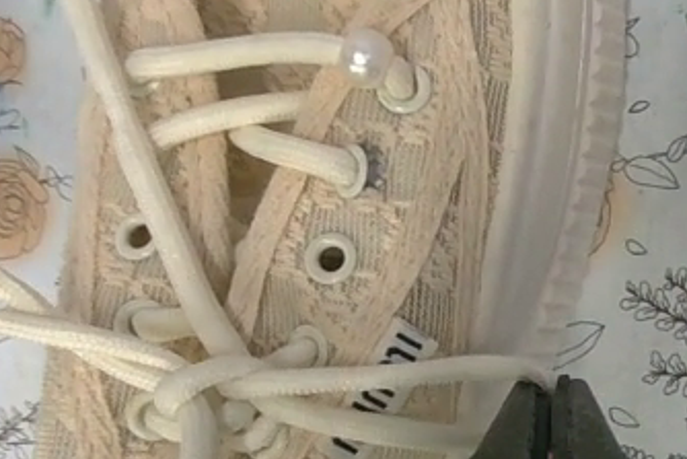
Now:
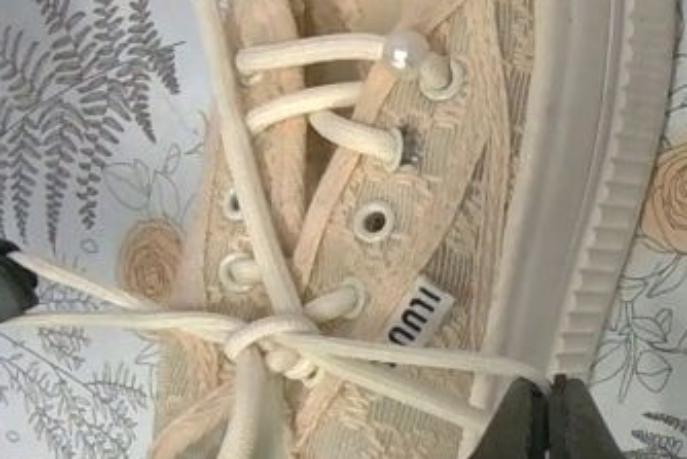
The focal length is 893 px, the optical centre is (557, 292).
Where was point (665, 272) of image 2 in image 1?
hidden
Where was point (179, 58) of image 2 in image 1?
out of view
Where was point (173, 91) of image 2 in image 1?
out of view
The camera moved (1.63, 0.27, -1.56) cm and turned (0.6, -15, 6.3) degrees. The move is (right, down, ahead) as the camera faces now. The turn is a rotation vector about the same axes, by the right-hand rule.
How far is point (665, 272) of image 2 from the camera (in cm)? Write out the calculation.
Same point in image 1: hidden, so can't triangulate
Depth ≈ 21.0 cm
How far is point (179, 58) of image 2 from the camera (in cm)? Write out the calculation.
Same point in image 1: out of view, so can't triangulate
Depth ≈ 28.1 cm
